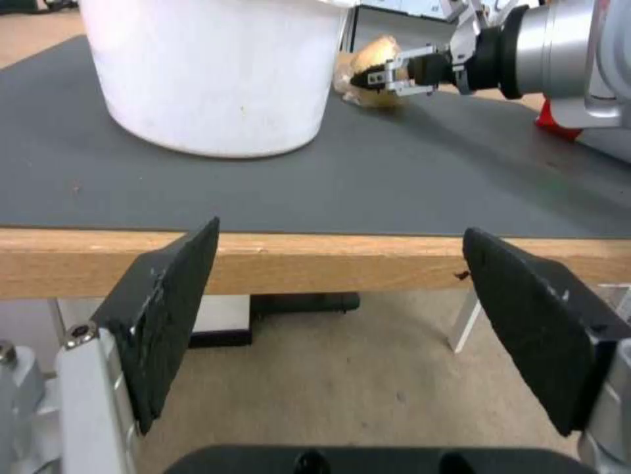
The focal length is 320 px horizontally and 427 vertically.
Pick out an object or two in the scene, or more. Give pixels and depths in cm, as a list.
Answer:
- bun (378, 53): 40.3 cm

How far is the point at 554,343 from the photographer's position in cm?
8.5

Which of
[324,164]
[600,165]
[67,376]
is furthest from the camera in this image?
[600,165]

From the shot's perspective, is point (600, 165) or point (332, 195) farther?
point (600, 165)

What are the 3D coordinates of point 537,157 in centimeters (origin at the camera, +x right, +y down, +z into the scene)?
(29.1, -8.1, 41.2)

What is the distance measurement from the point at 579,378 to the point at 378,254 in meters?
0.15

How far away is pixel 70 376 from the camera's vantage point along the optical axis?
65 millimetres

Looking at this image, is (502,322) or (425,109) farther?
(425,109)

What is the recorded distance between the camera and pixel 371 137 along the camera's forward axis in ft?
1.18

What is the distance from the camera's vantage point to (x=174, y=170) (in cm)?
23.9

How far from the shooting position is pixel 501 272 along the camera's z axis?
4.13 inches

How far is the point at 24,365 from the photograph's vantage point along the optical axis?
70mm

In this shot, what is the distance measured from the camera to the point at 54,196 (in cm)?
19.8

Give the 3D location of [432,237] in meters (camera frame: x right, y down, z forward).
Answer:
(0.091, -0.001, 0.246)

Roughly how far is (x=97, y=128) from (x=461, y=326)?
4.374 ft

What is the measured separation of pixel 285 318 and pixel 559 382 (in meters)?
1.23

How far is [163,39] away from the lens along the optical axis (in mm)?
207

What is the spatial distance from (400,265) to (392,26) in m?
3.17
